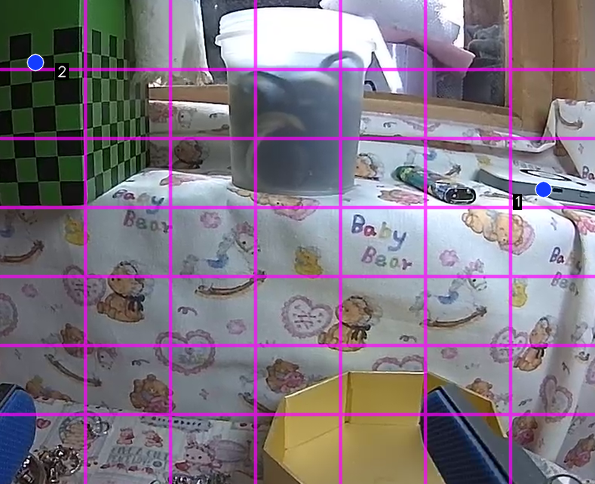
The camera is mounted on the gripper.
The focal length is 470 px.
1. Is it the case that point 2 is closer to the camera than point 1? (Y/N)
Y
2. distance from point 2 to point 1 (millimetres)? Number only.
323
